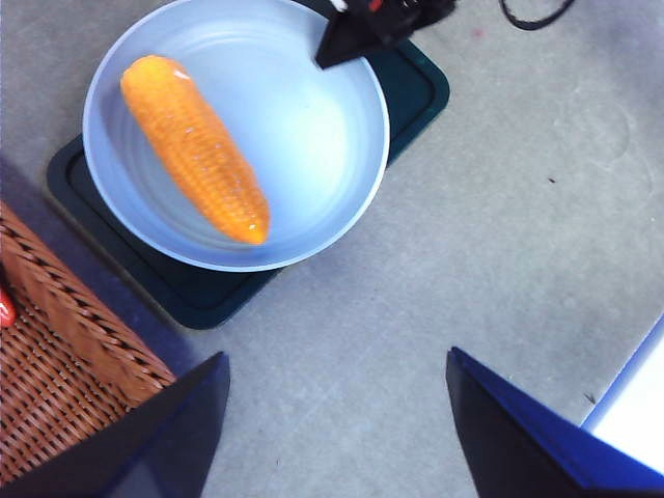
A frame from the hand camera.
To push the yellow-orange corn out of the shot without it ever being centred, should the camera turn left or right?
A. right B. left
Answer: A.
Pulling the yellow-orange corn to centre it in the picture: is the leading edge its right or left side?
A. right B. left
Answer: A.
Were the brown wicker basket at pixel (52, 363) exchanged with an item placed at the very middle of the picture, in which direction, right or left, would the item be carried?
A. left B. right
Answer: A.
